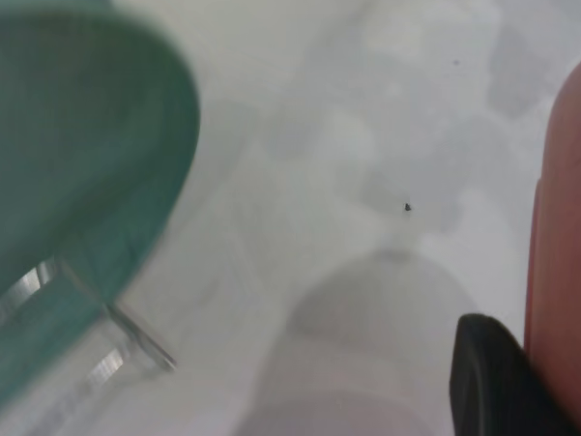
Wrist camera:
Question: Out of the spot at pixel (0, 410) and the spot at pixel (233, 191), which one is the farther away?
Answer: the spot at pixel (233, 191)

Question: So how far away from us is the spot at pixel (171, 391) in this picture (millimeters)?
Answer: 288 millimetres

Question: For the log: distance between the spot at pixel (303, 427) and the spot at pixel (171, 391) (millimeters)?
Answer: 67 millimetres

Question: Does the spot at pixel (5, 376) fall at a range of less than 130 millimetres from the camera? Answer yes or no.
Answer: no

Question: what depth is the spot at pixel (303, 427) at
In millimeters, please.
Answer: 295 millimetres

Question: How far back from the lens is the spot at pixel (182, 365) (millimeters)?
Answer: 293 millimetres

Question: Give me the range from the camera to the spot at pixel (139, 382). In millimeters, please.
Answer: 286 millimetres

